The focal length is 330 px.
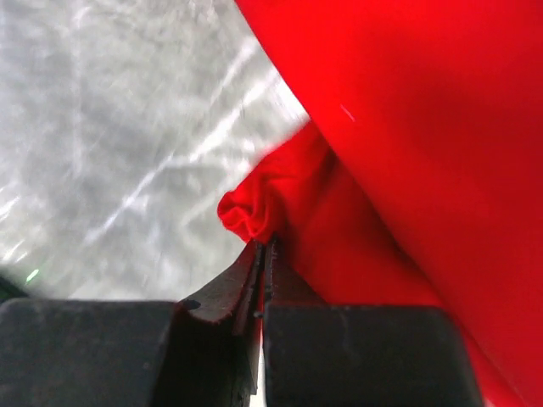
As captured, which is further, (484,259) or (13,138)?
(13,138)

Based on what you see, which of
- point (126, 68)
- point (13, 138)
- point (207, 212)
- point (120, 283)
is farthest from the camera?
point (120, 283)

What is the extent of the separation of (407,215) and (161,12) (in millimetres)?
123

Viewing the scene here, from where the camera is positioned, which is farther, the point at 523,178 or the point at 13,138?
the point at 13,138

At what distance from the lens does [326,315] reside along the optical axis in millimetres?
33

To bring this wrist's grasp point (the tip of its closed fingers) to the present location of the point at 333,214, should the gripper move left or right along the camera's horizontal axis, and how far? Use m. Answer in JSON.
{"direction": "right", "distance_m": 0.025}

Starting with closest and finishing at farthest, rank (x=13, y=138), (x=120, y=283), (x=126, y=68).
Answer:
1. (x=126, y=68)
2. (x=13, y=138)
3. (x=120, y=283)

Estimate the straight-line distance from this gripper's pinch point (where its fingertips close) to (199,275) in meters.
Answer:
0.077

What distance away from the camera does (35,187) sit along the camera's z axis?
0.221 m

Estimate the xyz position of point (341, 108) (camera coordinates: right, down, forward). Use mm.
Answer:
(19, -29, 101)

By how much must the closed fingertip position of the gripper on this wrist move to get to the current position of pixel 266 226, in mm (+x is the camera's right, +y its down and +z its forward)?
(1, -9, -17)

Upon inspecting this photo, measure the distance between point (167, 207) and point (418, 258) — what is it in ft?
0.447

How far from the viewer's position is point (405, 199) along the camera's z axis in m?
0.098

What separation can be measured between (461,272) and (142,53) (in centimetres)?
15.0

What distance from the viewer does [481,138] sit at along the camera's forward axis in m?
0.092

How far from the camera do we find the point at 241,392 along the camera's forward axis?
3.01 inches

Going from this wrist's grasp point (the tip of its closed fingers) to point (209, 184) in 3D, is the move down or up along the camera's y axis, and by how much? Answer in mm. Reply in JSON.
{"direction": "up", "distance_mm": 27}

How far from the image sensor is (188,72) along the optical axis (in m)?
0.143

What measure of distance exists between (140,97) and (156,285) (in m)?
0.129

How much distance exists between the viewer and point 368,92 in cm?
9.8

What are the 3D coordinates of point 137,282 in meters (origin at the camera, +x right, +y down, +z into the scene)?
(-0.099, 0.057, 0.234)

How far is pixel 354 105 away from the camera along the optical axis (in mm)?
100

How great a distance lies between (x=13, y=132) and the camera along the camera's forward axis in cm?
20.1

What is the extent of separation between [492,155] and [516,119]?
0.011 metres

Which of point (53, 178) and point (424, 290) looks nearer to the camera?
point (424, 290)

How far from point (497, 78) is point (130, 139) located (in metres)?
0.159

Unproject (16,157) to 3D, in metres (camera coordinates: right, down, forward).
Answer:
(-0.168, -0.029, 0.212)
